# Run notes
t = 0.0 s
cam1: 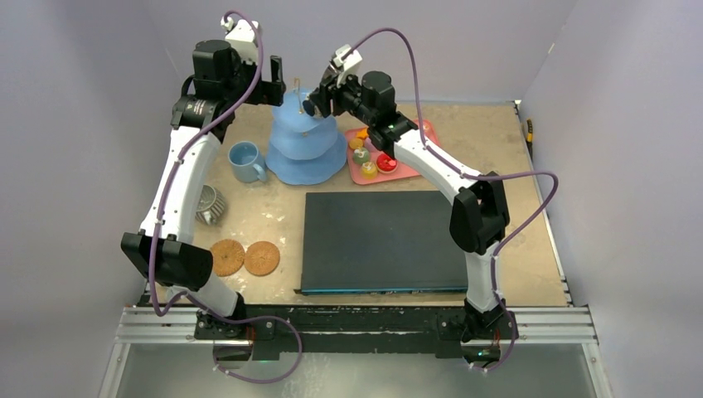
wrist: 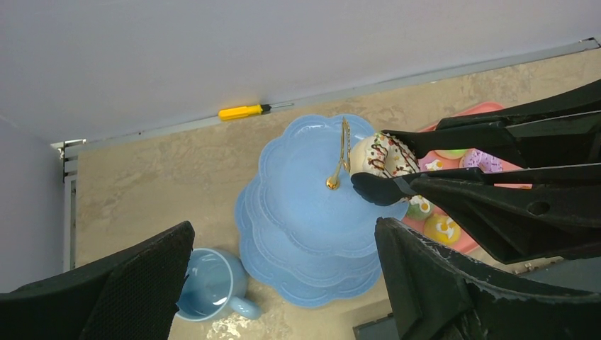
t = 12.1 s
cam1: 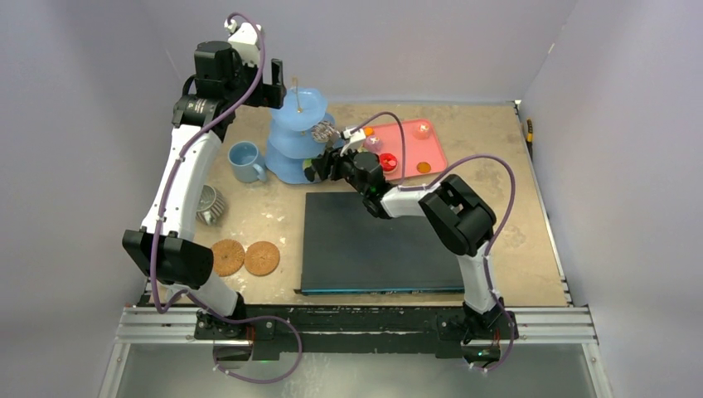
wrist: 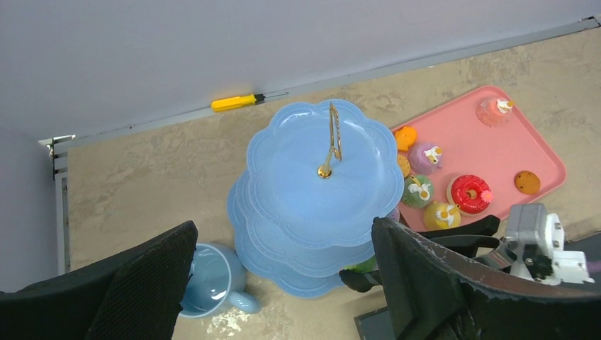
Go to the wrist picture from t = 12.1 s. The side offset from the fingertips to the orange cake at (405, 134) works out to 185 mm right.
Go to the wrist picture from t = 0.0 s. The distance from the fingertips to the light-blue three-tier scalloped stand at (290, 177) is 173 mm.
